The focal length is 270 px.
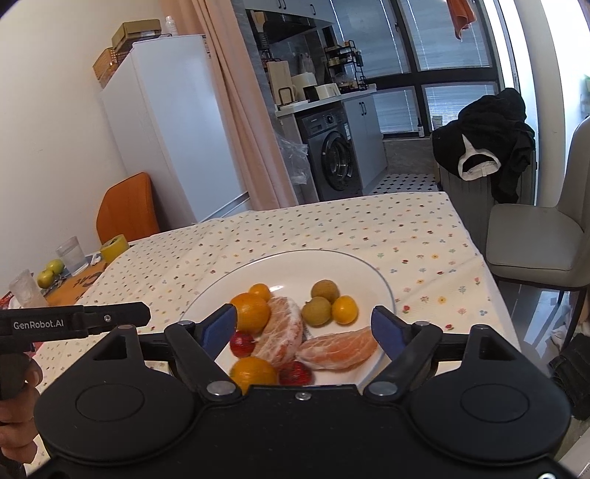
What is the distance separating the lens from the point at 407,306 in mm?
232

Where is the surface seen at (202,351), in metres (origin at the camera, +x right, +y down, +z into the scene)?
(-0.029, 0.031, 0.072)

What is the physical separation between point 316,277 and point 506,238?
0.783 metres

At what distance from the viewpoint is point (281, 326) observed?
0.769ft

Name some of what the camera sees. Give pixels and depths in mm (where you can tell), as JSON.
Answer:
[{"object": "white plate", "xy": [354, 265], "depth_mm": 266}, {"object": "glass", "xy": [72, 255]}, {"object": "desk", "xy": [295, 228], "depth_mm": 455}]

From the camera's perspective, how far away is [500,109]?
0.759 m

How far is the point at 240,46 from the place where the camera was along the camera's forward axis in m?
1.058

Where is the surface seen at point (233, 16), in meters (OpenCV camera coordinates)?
(-0.347, -1.130, 0.981)

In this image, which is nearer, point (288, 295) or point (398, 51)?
point (288, 295)

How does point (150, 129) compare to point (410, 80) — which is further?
point (410, 80)

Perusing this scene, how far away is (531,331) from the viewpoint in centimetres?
67.4

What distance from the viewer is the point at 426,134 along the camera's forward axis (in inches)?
90.96

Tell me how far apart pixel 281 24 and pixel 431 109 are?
1.569m

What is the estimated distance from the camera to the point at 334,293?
26.0cm

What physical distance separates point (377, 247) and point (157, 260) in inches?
16.85

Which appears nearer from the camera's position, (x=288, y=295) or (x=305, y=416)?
(x=305, y=416)

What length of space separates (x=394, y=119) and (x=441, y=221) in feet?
8.343

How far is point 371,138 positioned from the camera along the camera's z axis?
2330 mm
